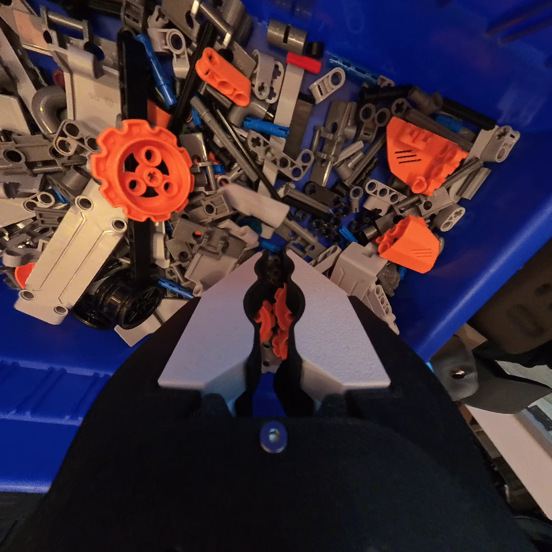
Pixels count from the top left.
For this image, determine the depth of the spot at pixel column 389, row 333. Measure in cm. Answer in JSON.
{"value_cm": 7.8}
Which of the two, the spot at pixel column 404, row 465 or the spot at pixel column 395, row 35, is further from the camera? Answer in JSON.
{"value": "spot at pixel column 395, row 35"}
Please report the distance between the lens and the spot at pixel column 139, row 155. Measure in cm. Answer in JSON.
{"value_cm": 8.9}
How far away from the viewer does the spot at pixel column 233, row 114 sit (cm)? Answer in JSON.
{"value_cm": 10.9}
